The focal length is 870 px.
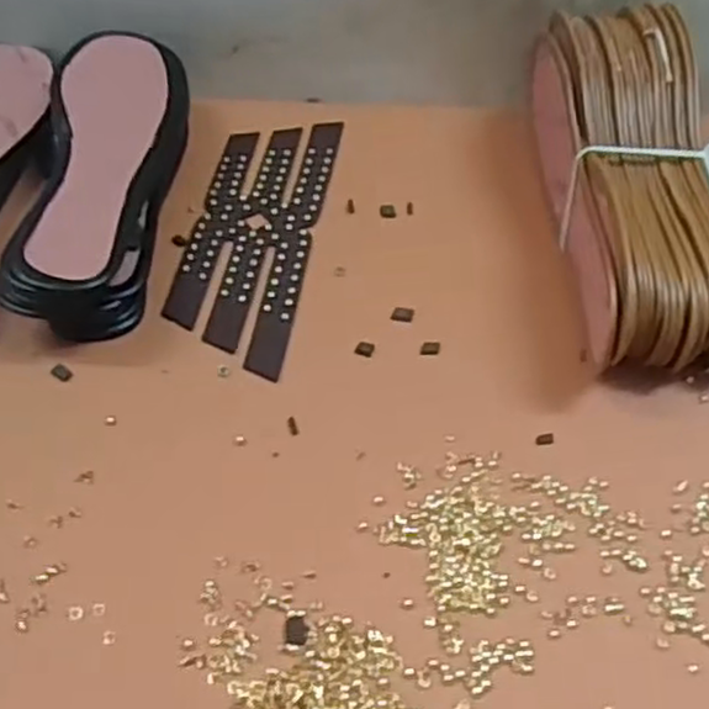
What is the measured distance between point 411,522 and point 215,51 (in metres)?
0.357

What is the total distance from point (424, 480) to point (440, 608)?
0.063 meters

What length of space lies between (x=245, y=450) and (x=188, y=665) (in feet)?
0.345

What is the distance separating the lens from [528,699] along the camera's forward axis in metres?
0.334

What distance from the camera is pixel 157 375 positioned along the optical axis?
42.7 cm

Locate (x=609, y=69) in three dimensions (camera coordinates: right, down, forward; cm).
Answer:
(14.4, -16.0, 50.0)

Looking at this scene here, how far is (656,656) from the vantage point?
0.350 m

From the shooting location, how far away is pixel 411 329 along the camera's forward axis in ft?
1.520

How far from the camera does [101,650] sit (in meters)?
0.335

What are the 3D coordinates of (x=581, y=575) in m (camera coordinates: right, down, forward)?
(0.098, 0.095, 0.372)

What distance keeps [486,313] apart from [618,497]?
0.127m

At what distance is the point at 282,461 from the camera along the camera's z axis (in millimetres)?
401

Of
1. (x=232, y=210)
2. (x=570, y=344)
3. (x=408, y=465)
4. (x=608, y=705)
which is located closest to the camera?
(x=608, y=705)

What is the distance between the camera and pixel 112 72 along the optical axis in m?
0.505

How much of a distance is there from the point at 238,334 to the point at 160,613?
6.07 inches

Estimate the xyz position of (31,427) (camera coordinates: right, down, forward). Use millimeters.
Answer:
(-152, 34, 401)

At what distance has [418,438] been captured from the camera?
0.416m

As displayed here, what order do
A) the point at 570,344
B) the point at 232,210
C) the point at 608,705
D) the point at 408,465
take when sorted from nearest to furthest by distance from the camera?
the point at 608,705
the point at 408,465
the point at 570,344
the point at 232,210

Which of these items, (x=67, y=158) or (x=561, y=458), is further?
(x=67, y=158)

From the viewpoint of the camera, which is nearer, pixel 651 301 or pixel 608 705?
pixel 608 705

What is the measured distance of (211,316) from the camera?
455 millimetres

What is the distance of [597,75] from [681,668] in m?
0.320

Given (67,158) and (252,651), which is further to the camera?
(67,158)
